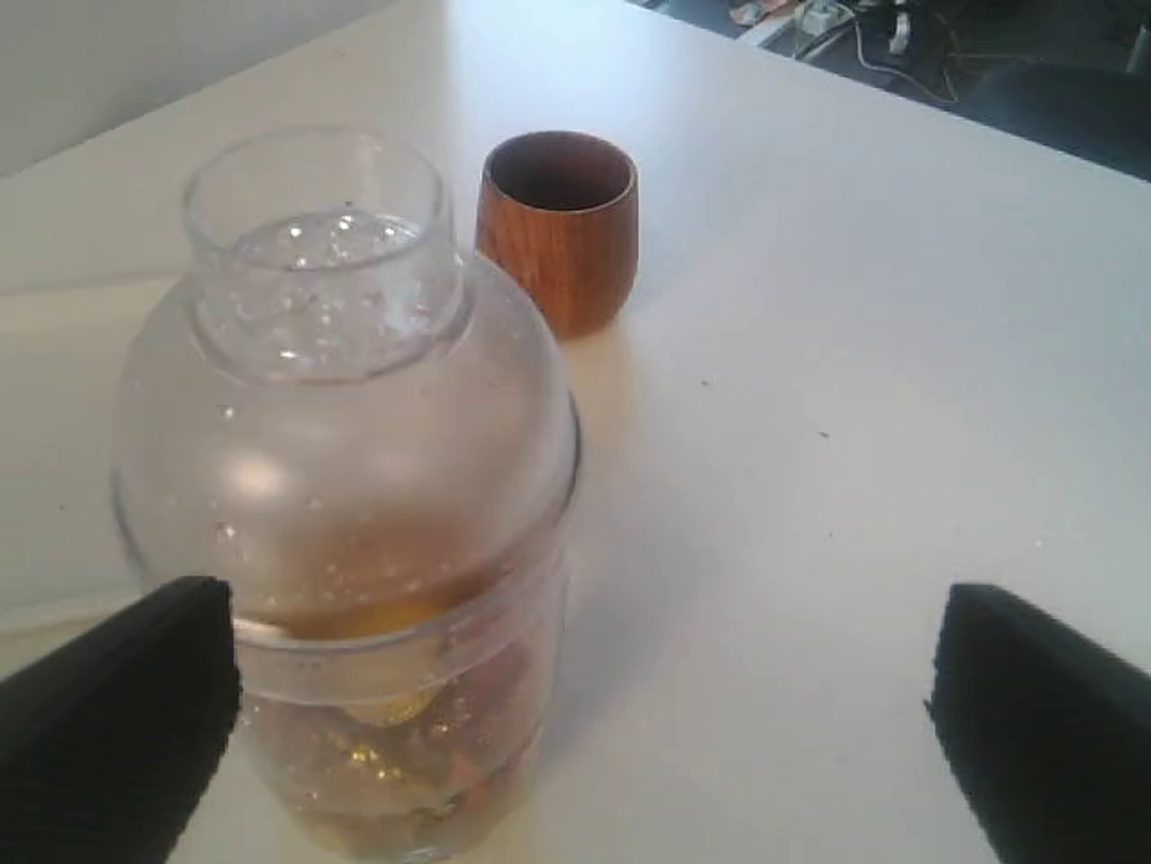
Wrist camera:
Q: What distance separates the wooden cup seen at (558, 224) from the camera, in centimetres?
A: It's 36.4 cm away.
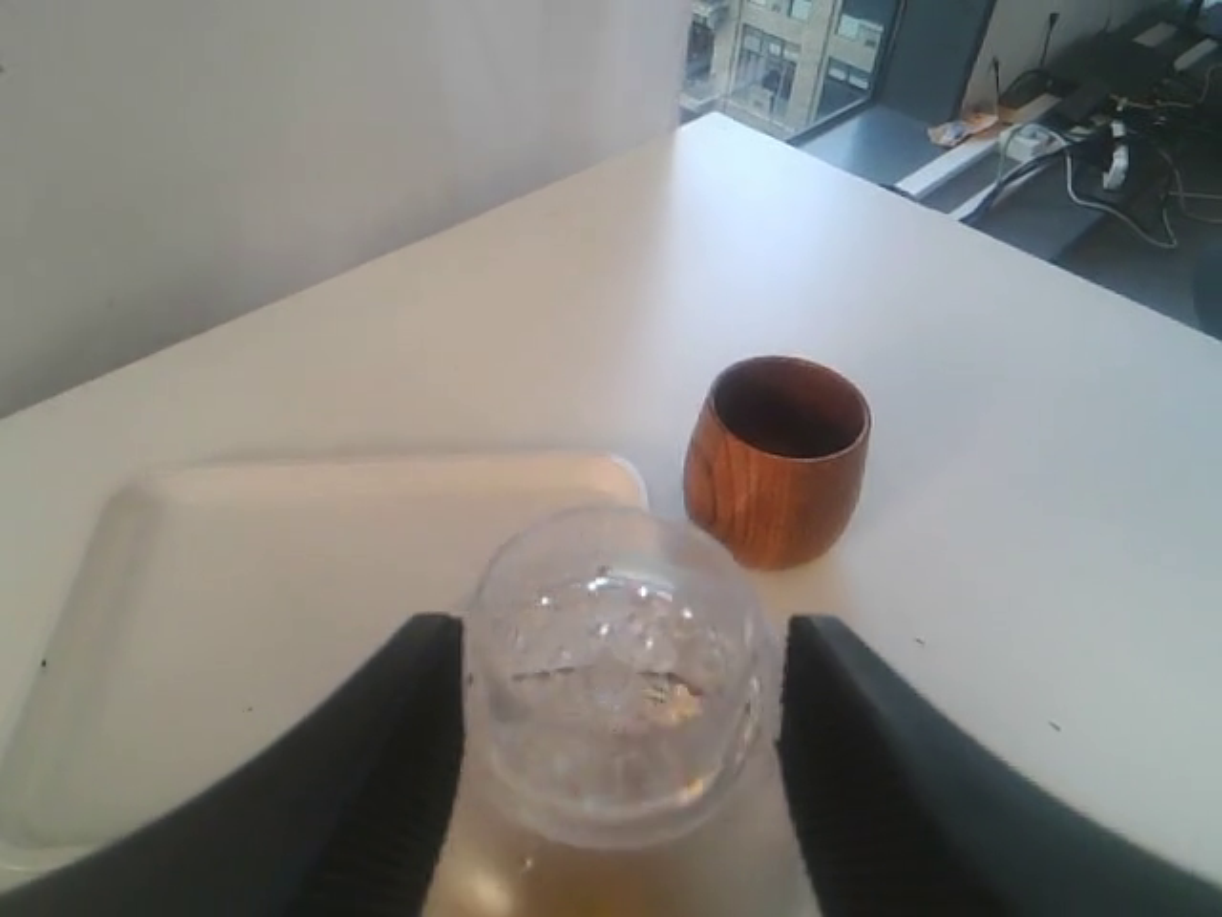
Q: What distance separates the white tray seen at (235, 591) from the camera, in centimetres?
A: It's 39.4 cm away.
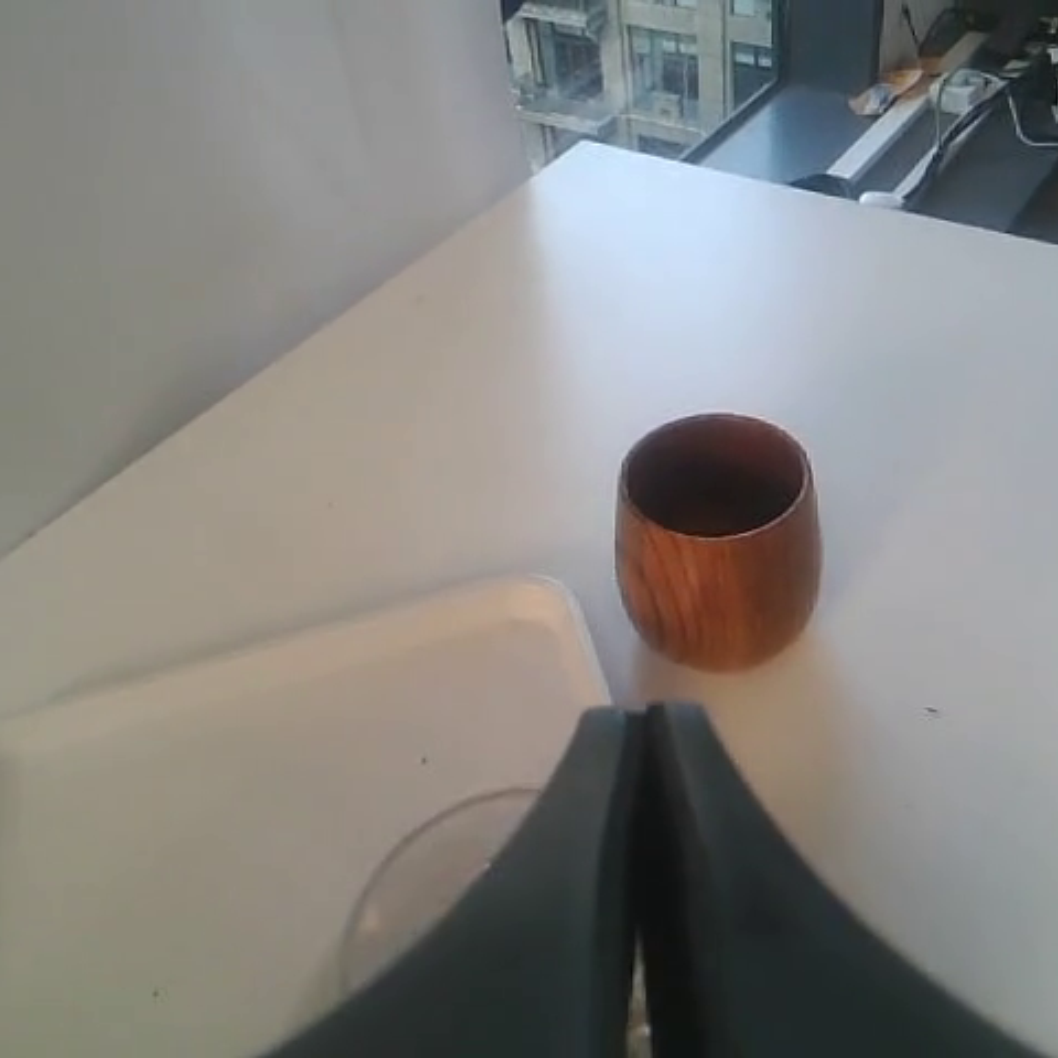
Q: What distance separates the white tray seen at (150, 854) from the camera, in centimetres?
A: It's 37.1 cm away.
